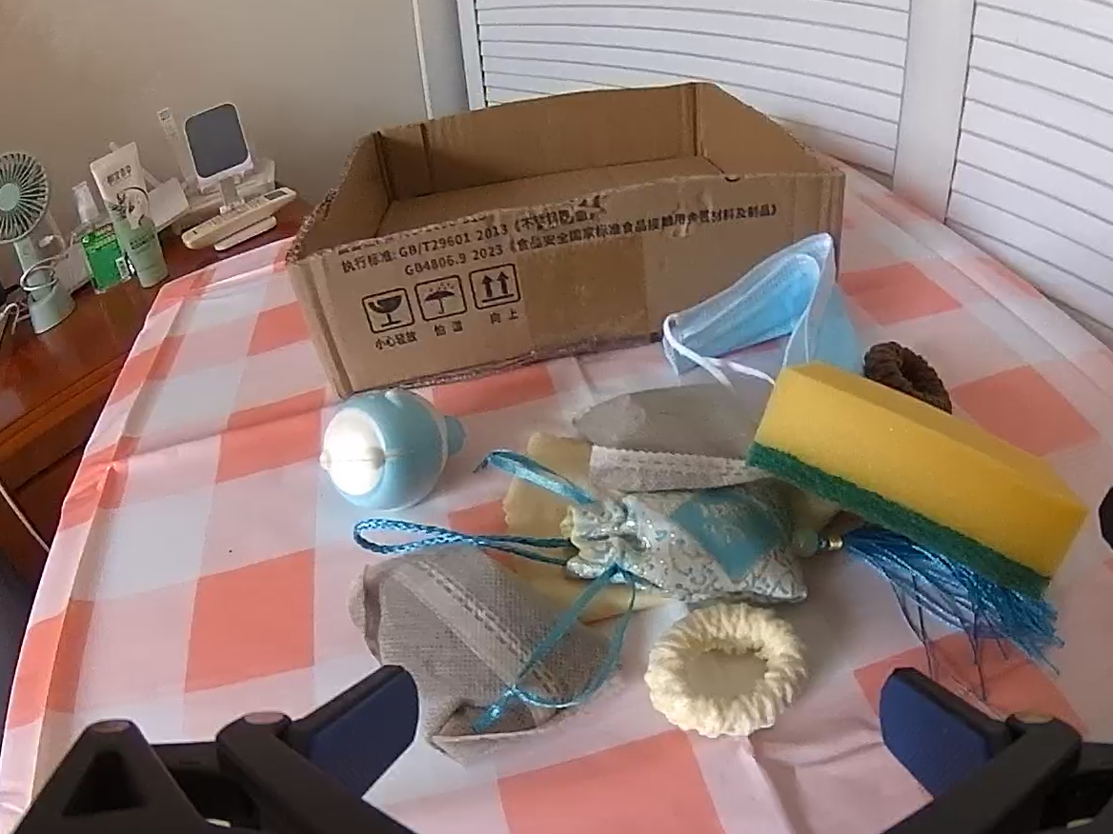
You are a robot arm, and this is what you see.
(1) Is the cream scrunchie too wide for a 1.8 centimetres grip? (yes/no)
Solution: yes
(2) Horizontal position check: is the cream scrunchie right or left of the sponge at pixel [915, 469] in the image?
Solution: left
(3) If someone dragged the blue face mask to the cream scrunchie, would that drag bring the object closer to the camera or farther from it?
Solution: closer
